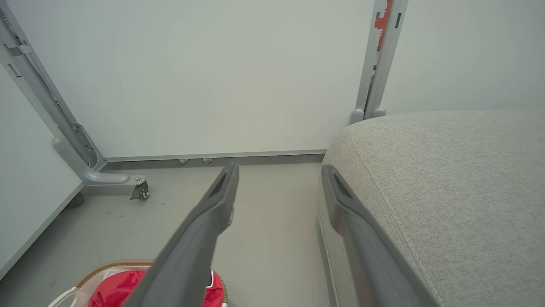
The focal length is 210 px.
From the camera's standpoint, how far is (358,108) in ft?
2.202

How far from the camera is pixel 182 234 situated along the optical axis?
0.069 meters

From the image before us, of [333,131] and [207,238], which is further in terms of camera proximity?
[333,131]

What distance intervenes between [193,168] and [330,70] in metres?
0.621

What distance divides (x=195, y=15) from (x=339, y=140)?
0.473 metres

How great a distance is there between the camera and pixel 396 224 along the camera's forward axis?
23.8 cm

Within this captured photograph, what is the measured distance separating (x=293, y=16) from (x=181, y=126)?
48.5cm

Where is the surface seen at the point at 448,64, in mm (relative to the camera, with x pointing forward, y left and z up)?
(587, -510, 253)

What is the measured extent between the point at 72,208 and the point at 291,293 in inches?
31.26

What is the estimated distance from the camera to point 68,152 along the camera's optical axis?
619 mm

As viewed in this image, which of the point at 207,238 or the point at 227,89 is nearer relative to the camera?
the point at 207,238

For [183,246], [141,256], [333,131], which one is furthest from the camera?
[333,131]

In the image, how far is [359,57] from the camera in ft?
1.921

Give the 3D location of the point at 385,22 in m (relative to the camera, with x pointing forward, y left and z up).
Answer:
(0.539, -0.297, 0.340)

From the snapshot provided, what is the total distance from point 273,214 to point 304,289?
224 millimetres

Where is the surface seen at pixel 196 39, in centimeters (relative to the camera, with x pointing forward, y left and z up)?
(55.4, 20.4, 30.3)

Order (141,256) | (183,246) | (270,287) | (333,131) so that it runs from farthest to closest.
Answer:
(333,131), (141,256), (270,287), (183,246)

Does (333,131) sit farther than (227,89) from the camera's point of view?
Yes

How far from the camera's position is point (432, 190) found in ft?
0.803

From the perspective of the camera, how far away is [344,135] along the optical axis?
412 mm

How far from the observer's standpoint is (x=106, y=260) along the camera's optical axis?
0.555 metres

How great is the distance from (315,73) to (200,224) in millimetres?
614

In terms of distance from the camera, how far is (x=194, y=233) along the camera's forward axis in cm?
7.0
